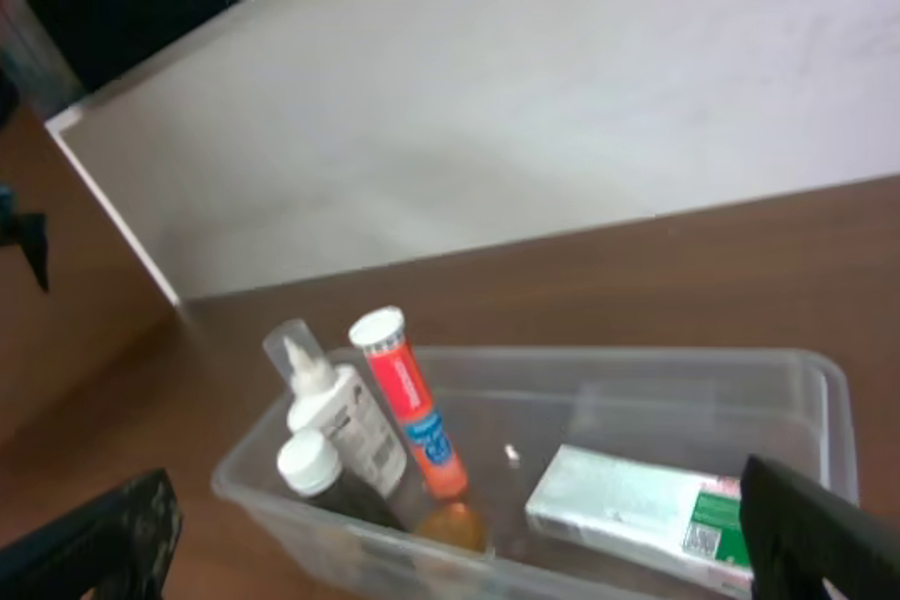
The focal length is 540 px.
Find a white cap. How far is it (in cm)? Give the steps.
Location: (310, 464)
Edges: (289, 440), (328, 485)
Apparent size = sqrt((328 - 289)**2 + (485 - 440)**2) = 60 px
True size ~ 3.3 cm
Distance = focal length * true size / apparent size = 540 * 3.3 / 60 = 29.7 cm
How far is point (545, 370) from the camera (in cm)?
32.1
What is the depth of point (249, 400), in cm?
60.8
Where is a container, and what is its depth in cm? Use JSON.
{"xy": [684, 409], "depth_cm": 28.7}
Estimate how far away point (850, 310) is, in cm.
38.2
